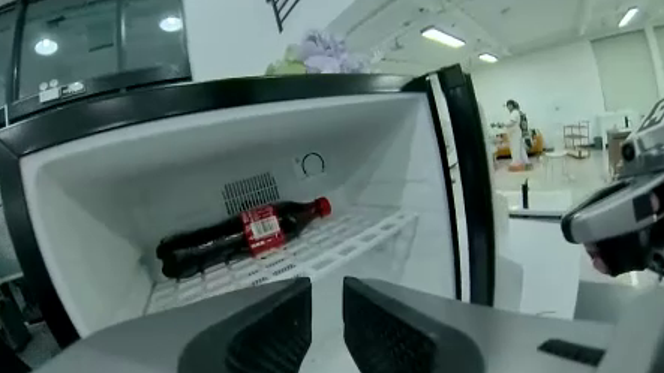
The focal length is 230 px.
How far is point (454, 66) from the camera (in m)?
0.24
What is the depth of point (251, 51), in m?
3.00
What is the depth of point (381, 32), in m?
2.84
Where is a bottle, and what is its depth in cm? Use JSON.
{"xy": [263, 228], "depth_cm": 27.9}
